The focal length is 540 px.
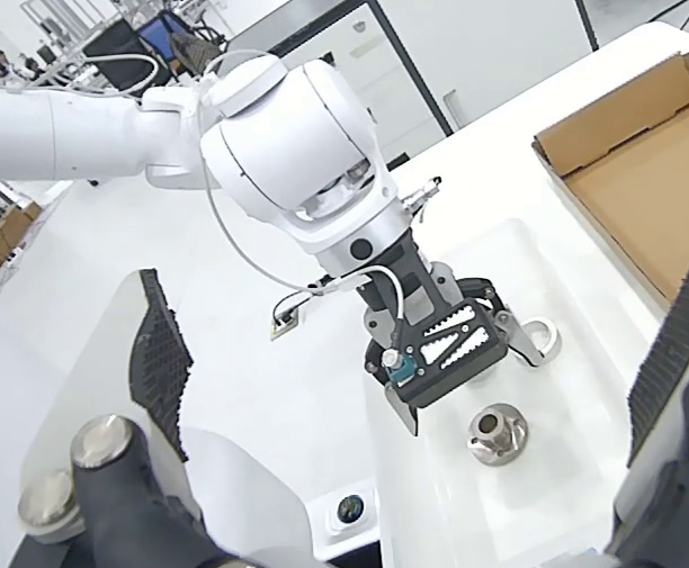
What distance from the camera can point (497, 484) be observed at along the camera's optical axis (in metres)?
0.460

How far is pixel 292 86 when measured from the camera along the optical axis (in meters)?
0.350

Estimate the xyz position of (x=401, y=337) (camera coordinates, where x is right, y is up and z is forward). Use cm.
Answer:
(3.0, -3.2, 32.6)

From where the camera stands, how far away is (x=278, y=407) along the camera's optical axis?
5.753 feet

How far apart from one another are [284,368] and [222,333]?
0.497 metres

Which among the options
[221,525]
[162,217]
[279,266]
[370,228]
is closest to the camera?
[370,228]

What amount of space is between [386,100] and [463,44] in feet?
0.623

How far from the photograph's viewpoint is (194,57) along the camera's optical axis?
161.55 inches

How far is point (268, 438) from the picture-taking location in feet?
5.556

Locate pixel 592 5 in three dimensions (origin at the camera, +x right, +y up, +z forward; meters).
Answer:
(1.119, 1.304, 2.272)

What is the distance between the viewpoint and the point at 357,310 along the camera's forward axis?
5.887ft

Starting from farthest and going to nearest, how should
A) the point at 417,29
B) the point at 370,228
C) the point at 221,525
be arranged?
the point at 417,29
the point at 221,525
the point at 370,228

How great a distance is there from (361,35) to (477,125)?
312 millimetres

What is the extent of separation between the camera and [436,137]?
114.1 centimetres

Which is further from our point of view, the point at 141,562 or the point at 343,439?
the point at 343,439

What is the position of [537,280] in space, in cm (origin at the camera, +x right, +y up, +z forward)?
(20.3, 0.2, 57.2)

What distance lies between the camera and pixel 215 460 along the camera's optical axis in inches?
22.08

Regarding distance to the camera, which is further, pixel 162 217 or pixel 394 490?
pixel 162 217

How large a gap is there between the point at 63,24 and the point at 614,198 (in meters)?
6.296

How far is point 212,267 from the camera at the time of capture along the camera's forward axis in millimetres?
2718

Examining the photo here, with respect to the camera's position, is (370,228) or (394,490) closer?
(370,228)

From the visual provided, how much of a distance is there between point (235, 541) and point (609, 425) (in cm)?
32.8

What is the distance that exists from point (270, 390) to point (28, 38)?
5703 millimetres
